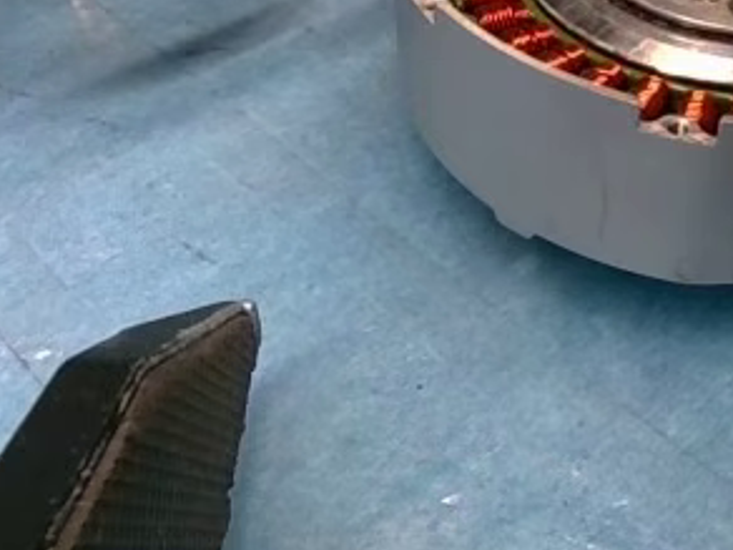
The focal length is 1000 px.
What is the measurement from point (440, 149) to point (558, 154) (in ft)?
0.07

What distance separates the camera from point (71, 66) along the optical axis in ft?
0.52

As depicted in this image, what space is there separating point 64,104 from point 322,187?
0.04 metres

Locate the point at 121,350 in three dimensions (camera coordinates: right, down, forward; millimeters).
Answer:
(-20, 6, 86)

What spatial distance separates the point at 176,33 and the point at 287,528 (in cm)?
9.1

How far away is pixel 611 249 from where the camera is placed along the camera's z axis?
0.11 meters

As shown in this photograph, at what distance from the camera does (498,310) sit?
11.9cm

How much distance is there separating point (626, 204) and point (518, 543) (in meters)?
0.04

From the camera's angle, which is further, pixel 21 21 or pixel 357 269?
pixel 21 21

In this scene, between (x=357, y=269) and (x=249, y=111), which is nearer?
(x=357, y=269)

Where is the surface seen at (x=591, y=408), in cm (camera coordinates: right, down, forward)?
(2.5, 1.5, 10.8)

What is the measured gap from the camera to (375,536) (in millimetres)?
100

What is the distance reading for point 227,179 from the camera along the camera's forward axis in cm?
13.8

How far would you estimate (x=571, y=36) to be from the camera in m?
0.12

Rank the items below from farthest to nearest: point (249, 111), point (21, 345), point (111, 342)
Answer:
point (249, 111) → point (21, 345) → point (111, 342)

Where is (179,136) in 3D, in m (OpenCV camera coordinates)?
(-0.026, -0.020, 0.144)

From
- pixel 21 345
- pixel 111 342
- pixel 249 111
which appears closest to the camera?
pixel 111 342

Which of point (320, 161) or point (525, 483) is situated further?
point (320, 161)

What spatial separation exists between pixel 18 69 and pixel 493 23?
3.05 inches

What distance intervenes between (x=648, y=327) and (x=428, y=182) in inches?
1.48

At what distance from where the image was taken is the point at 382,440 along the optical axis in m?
0.11

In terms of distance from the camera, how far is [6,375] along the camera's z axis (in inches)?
4.60

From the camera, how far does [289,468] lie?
10.6cm
